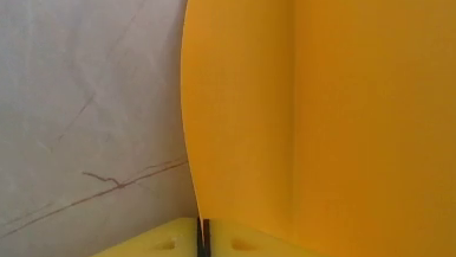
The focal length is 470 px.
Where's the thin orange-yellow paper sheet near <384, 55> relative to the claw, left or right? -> right
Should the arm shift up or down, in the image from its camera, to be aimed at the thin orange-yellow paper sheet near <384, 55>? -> up
